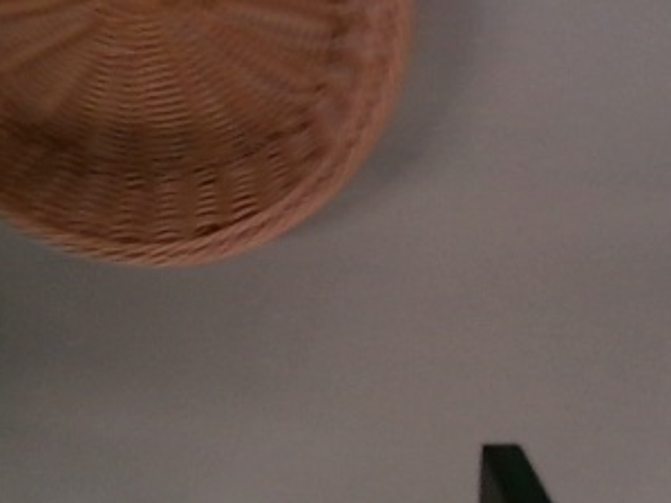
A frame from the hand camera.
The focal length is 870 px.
Is the surface at [43, 269] located more distant from the camera compared to the surface at [303, 1]? Yes
Tell me the distance between the surface at [303, 1] and the surface at [43, 269]. 0.251 m
what is distance of the surface at [43, 112] to the camera 0.496 m
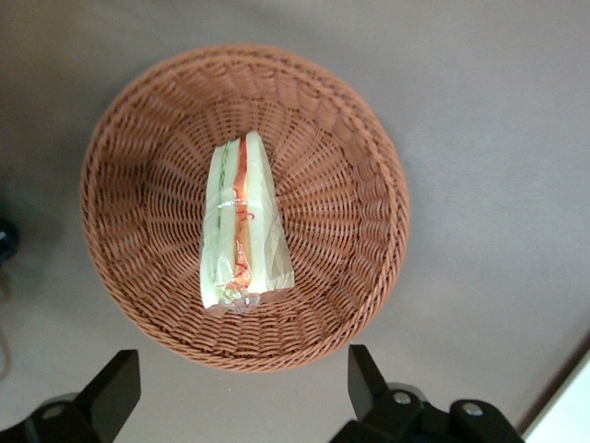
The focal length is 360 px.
Is the surface at [403, 209] located more distant from the camera compared to the surface at [418, 386]? No
Tell me the distance between the surface at [104, 167] and the surface at [292, 14]. 0.219 m
what is distance of the surface at [133, 284] to the camera 0.353 m
